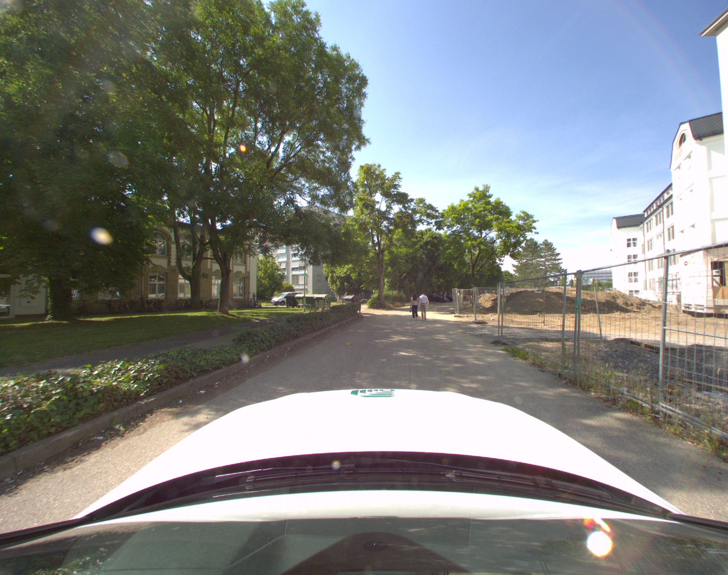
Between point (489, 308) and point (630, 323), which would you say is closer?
point (630, 323)

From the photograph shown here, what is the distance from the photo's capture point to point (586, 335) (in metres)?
10.4

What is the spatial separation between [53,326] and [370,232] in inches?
780

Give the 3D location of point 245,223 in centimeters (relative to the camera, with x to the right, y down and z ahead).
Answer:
(-374, -186, 825)

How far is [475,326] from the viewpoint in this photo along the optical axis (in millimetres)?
13556

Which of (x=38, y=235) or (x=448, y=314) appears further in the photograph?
(x=448, y=314)

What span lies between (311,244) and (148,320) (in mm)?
9411

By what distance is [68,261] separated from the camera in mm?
9345

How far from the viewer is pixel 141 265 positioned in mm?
12306

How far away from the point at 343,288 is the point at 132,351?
1426 inches

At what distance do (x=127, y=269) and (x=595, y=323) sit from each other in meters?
22.3

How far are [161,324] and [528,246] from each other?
8789 cm

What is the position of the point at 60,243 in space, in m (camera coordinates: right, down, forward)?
(-11.23, -1.51, 9.92)

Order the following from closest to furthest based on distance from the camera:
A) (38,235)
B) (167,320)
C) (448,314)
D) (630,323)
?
1. (38,235)
2. (167,320)
3. (630,323)
4. (448,314)

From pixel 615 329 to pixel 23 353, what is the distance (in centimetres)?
2030

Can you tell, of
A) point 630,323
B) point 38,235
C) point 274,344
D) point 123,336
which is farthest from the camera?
point 630,323

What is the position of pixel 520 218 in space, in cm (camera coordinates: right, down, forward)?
(1241, -541, 2230)

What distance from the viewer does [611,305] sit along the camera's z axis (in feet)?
78.4

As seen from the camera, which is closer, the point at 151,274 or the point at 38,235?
the point at 38,235

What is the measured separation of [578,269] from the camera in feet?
16.7

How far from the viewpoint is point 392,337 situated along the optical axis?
9804mm

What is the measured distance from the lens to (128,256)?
11656mm

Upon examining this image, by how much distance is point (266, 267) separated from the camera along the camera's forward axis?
46.9 meters
